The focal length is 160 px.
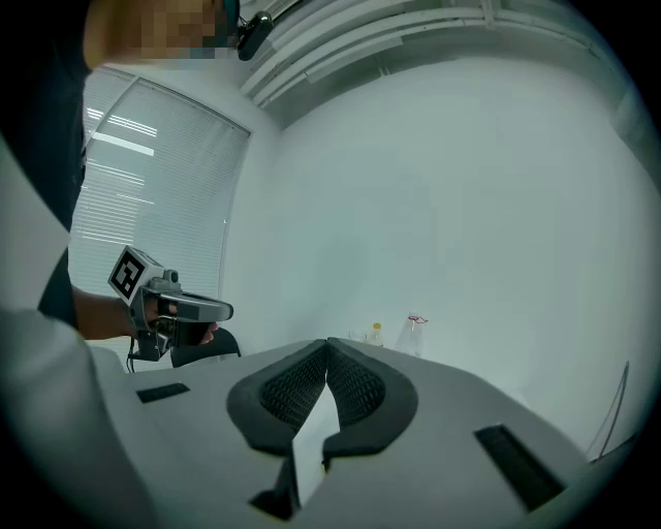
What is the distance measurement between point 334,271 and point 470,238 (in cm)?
60.8

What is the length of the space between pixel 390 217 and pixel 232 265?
3.572ft

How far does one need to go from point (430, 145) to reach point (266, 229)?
116.6 centimetres

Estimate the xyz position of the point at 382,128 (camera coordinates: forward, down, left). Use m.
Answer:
(0.707, -0.764, -0.297)

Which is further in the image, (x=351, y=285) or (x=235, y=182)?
(x=235, y=182)

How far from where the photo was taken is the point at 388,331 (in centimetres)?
59.9

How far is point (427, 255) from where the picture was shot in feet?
1.814

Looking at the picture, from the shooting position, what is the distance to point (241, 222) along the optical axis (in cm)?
109.5

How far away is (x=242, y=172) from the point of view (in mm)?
1071

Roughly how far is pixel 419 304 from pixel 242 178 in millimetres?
1456

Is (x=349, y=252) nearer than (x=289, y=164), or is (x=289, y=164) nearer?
(x=349, y=252)

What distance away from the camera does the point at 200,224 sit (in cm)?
86.8

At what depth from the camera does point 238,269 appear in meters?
1.077

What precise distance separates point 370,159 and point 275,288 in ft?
3.175

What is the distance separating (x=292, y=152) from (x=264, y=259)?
0.909 meters

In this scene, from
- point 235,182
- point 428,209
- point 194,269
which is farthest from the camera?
point 235,182

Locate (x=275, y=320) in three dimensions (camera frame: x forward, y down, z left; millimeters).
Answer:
(982, 395, 373)

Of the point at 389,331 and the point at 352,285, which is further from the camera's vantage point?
the point at 352,285

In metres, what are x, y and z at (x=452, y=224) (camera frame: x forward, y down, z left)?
(0.506, -0.145, -0.474)

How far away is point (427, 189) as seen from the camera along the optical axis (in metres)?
0.569

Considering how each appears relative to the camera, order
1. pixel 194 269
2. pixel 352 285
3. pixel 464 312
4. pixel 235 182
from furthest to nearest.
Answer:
pixel 235 182
pixel 194 269
pixel 352 285
pixel 464 312

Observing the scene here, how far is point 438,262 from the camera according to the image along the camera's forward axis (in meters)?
0.526

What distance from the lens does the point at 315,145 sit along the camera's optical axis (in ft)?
3.224
